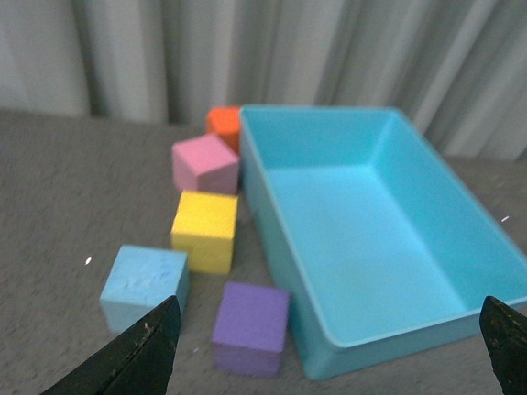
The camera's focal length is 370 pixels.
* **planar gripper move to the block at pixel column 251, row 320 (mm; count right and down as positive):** -43, +149
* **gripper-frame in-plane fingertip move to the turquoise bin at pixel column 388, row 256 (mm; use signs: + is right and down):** +112, +201
